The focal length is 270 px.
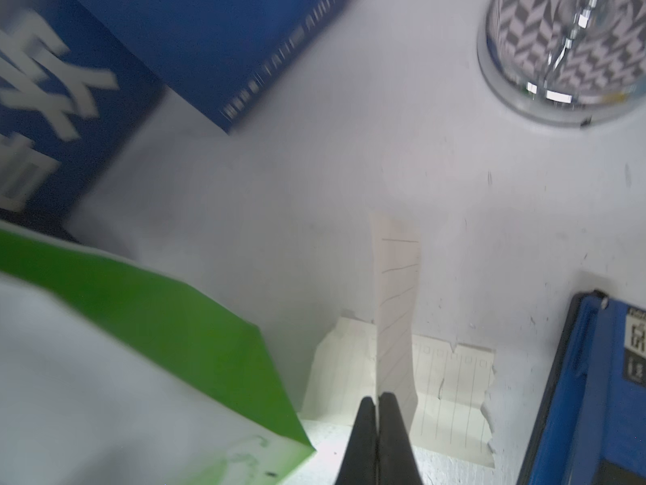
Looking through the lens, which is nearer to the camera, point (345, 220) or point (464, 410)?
point (464, 410)

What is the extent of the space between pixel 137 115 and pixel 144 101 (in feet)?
0.050

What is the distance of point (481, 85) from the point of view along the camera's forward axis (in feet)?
0.724

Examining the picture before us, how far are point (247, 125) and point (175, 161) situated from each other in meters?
0.080

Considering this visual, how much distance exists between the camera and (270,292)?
23.3 cm

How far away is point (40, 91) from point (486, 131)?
0.350m

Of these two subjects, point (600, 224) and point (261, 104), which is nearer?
point (600, 224)

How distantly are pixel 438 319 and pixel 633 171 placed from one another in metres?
0.181

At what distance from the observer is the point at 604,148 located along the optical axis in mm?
184

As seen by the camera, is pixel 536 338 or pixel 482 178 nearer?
pixel 536 338

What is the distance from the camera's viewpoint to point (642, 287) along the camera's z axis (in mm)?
159

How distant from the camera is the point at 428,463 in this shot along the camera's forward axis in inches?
6.81

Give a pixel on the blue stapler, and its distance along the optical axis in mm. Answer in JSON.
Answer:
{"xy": [597, 399], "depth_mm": 124}

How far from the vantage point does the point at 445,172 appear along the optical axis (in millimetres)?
214

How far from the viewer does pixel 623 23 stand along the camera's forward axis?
18.2cm

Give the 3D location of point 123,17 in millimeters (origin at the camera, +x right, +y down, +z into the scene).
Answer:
(-126, -134, 198)

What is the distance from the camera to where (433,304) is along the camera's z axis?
194 mm

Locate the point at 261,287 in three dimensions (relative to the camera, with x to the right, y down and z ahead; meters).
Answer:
(-0.049, 0.036, 0.236)
